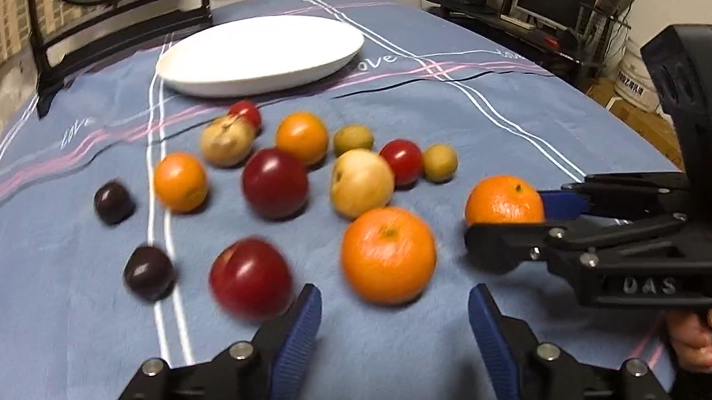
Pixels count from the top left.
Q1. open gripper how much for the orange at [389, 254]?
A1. That'd be about 0.042 metres.

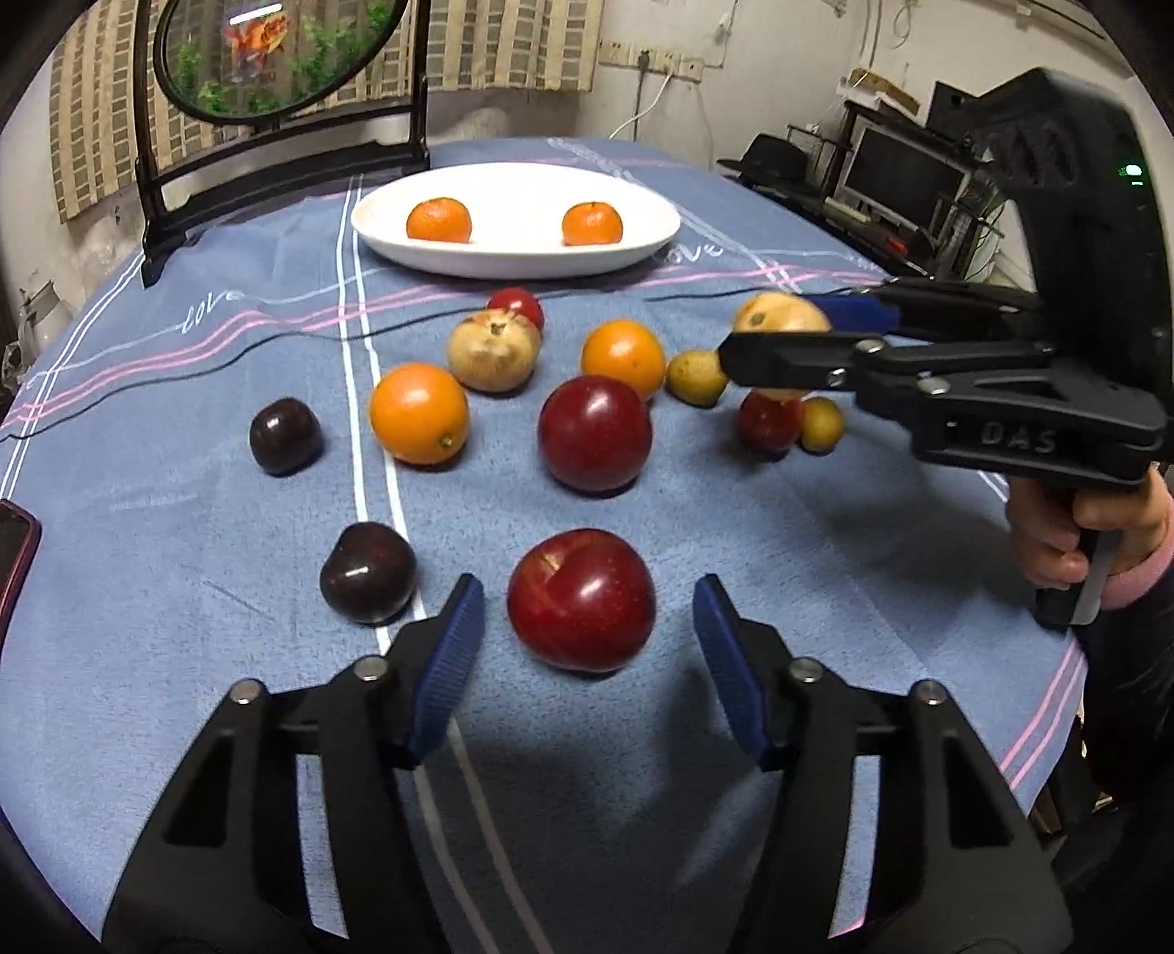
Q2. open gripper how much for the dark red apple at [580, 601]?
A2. That'd be about 0.038 metres.

